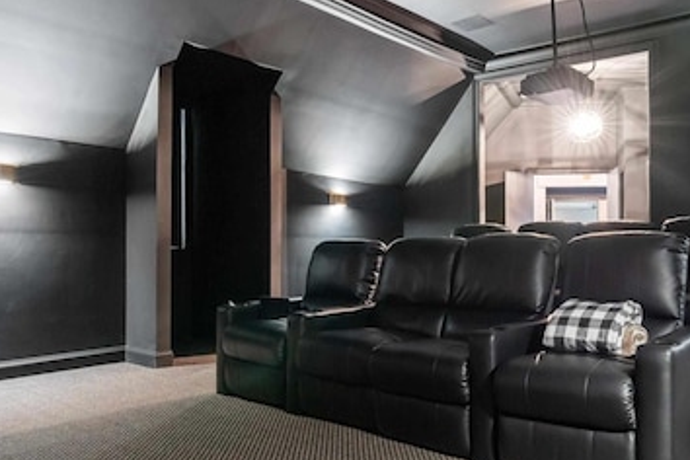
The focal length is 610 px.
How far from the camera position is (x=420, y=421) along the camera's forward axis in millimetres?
3022

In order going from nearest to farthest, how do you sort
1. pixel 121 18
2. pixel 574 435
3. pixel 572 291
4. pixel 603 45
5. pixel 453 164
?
1. pixel 574 435
2. pixel 572 291
3. pixel 121 18
4. pixel 603 45
5. pixel 453 164

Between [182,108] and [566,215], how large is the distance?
642cm

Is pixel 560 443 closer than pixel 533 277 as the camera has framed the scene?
Yes

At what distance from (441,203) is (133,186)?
3.80m

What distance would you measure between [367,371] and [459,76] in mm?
5056

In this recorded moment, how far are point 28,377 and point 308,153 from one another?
3.53 metres

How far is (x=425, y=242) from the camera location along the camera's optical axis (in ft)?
13.1

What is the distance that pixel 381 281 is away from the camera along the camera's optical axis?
13.6 feet

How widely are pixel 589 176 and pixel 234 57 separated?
5.46 metres

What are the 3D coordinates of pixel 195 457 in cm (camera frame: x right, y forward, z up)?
(-71, 312, -112)

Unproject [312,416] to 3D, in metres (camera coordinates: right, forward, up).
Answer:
(-0.17, 3.69, -1.11)

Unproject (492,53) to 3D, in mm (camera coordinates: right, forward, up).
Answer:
(1774, 7193, 2096)

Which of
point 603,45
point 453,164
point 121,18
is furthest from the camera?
point 453,164

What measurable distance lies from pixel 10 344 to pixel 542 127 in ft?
24.0

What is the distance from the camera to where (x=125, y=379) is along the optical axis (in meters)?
5.09

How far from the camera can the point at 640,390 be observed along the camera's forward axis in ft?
7.41

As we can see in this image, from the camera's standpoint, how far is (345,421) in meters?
3.46

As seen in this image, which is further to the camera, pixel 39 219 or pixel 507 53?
pixel 507 53

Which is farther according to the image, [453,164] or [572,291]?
[453,164]

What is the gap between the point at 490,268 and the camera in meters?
3.54

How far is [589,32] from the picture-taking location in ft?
20.5

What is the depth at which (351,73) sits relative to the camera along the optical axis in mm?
6526
